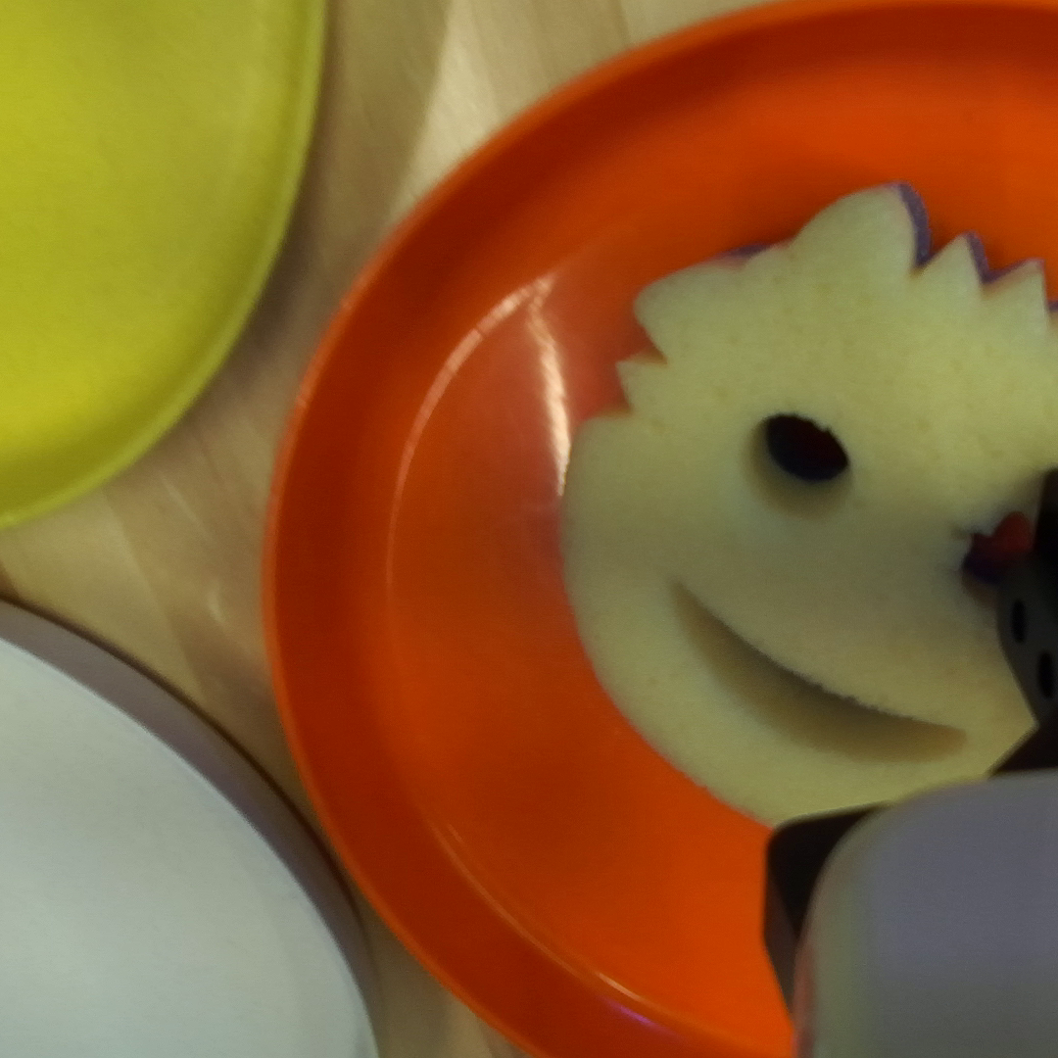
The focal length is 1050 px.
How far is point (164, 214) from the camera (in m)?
0.20
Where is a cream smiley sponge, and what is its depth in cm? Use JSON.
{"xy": [867, 387], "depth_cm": 15.3}
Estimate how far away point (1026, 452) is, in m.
0.15
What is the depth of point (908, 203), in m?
0.15
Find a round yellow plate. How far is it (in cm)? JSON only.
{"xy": [24, 160], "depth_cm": 20.1}
